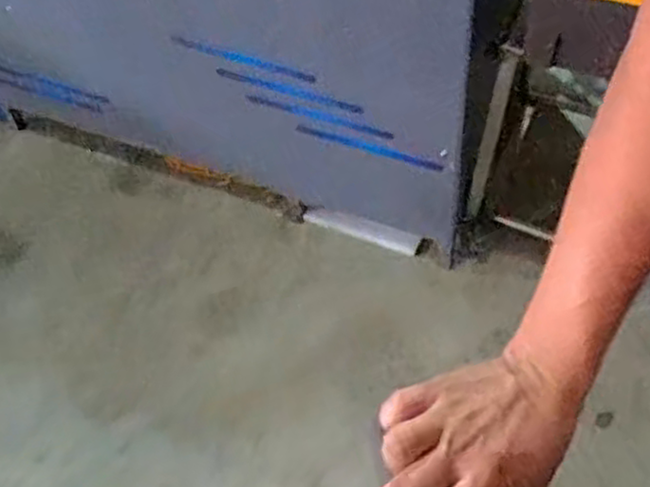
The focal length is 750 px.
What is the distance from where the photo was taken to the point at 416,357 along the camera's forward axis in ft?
4.900

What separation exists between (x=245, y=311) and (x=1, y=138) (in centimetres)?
80.7

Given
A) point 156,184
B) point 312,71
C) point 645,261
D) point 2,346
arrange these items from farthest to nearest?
1. point 156,184
2. point 2,346
3. point 312,71
4. point 645,261

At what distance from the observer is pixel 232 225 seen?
1659mm

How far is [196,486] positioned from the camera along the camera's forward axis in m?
1.356

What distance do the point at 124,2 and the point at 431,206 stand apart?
0.675 meters

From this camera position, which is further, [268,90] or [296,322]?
[296,322]

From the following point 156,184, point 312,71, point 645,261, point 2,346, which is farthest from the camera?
point 156,184

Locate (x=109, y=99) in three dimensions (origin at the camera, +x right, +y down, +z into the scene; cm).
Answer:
(-44.5, -30.4, 158.4)

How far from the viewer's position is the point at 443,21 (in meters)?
1.091

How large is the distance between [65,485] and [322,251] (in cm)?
62.6

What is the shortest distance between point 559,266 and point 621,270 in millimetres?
38

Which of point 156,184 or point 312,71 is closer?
point 312,71

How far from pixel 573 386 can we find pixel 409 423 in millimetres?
107

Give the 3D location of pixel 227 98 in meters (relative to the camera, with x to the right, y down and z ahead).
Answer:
(-0.184, -0.277, 1.420)

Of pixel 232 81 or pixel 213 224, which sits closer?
pixel 232 81

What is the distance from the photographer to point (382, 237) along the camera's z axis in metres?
1.573

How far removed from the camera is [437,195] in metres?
1.392

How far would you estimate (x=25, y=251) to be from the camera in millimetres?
1644

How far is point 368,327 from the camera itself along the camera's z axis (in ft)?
5.008

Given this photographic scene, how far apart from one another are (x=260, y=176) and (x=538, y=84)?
2.092ft

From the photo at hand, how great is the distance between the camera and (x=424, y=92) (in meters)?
1.219

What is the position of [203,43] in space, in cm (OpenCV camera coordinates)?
(-21.6, -35.9, 133.1)
